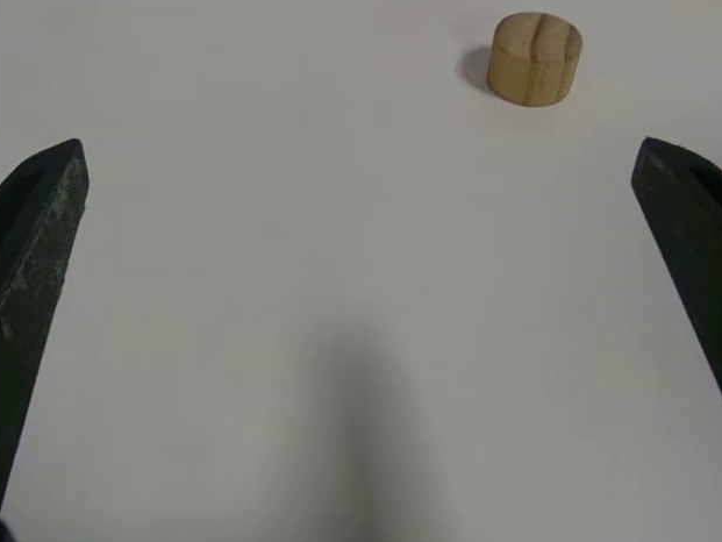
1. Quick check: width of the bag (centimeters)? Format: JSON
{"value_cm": null}
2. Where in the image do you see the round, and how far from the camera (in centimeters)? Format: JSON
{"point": [536, 57], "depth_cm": 26.3}
